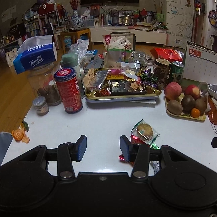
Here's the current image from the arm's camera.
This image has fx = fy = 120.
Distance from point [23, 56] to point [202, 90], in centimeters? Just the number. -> 74
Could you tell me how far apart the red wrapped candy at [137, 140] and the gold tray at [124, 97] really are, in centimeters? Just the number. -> 17
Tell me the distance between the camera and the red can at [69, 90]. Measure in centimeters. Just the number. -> 38
